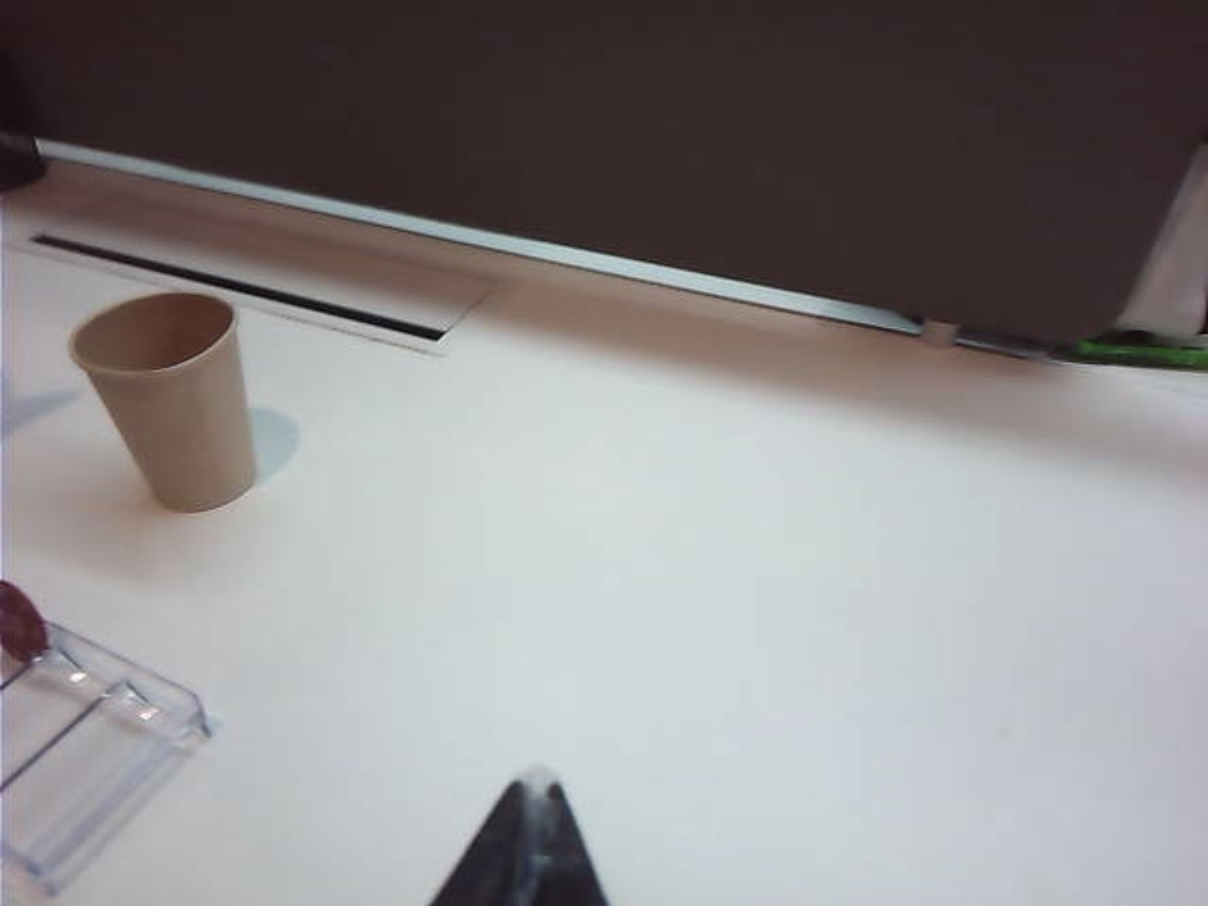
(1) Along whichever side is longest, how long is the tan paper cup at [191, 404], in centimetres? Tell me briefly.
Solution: close to 11.1 centimeters
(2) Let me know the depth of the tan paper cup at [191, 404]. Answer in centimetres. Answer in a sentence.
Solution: Its depth is about 41.0 centimeters.
